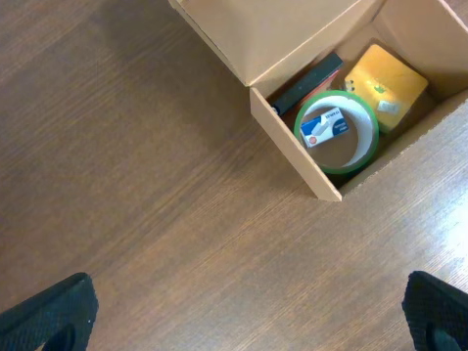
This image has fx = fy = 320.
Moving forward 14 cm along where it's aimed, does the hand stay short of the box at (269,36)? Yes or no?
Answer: yes
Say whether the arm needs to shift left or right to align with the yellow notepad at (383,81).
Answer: right
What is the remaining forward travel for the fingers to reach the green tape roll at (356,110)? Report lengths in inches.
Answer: 10.8 in
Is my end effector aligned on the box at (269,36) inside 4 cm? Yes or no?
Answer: no
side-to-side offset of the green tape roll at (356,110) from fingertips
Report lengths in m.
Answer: right: 0.112 m
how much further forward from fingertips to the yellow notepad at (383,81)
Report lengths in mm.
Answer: 308 mm
